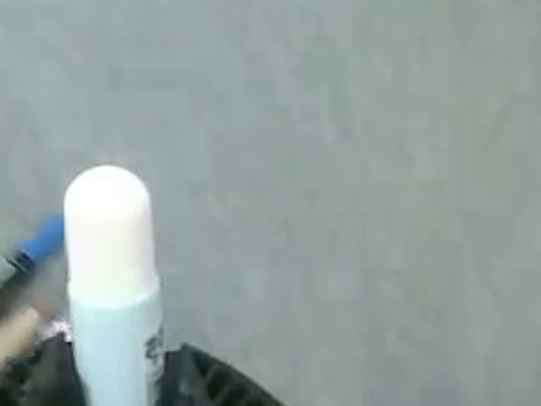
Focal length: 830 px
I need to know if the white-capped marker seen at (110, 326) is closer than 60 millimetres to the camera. No.
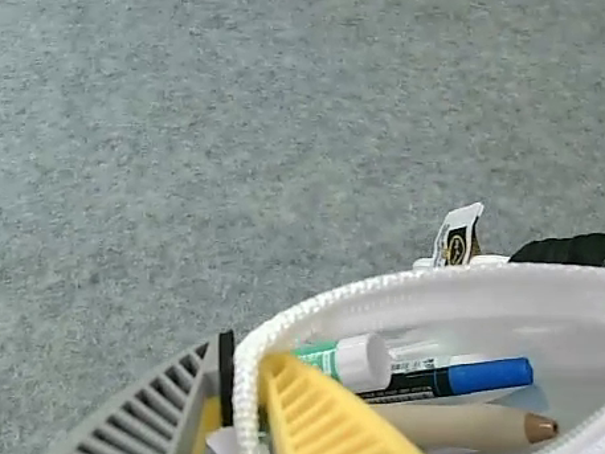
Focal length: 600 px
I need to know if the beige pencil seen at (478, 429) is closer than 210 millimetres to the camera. Yes.
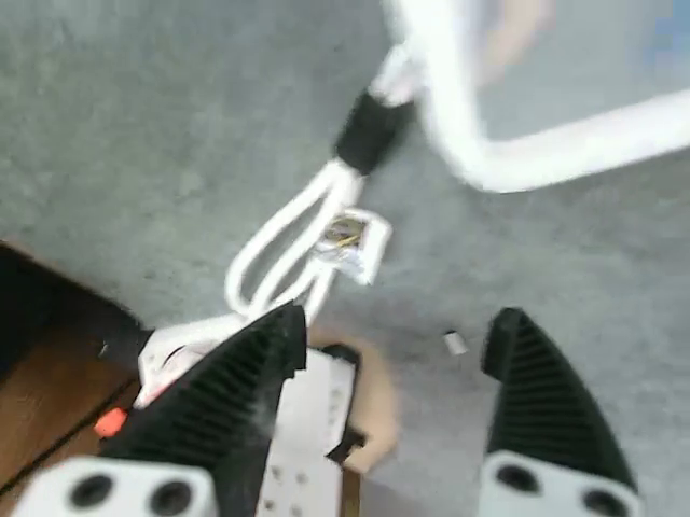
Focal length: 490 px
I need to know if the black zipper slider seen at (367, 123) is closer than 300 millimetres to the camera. Yes.
